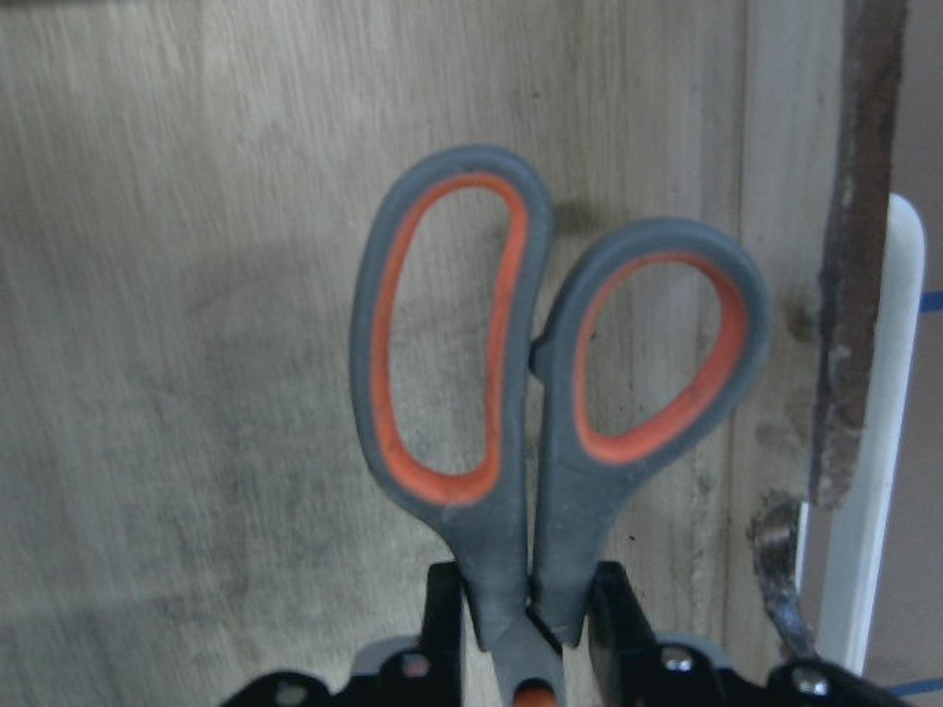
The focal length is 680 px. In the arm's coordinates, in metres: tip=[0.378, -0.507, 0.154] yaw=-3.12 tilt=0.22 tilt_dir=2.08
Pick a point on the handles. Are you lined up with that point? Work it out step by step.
Handles: at (565, 427)
Where the gripper would land: (525, 602)
Gap right in the image ≈ 0.005 m
Gap up in the image ≈ 0.050 m
Image right, in the arm's axes = (cos(yaw), sin(yaw)) = (cos(-3.12), sin(-3.12)) = (-1.000, -0.022)
Image up, in the arm's axes = (-sin(yaw), cos(yaw)) = (0.022, -1.000)
Move = gap right · image right + gap up · image up = 0.005 · (-1.000, -0.022) + 0.050 · (0.022, -1.000) = (-0.004, -0.050) m
New position = tip + move = (0.378, -0.507) + (-0.004, -0.050) = (0.374, -0.557) m
Length of the move = √((-0.004)² + (-0.050)²) = 0.050 m
Lined up (within 0.02 m)? 0.050 ≥ 0.02, so no
